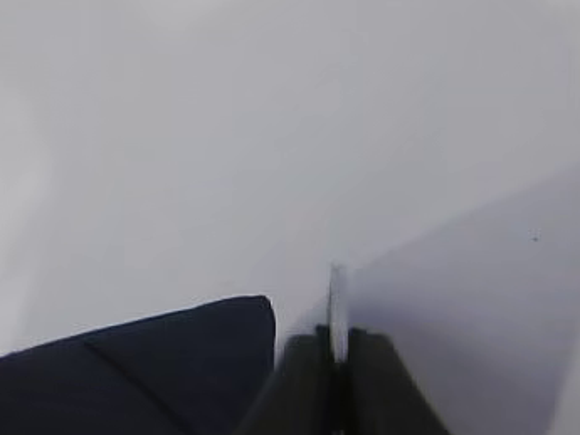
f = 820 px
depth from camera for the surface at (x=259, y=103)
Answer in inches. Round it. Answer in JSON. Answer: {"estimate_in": 13}
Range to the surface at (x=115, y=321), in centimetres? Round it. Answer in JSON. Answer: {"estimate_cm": 36}
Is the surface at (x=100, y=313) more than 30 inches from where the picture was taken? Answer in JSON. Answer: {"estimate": false}
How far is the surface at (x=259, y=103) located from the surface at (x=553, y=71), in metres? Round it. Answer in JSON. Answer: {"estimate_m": 0.12}
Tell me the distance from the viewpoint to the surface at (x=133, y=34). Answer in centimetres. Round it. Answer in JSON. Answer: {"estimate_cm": 40}
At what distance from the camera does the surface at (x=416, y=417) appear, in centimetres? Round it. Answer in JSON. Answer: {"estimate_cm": 9}
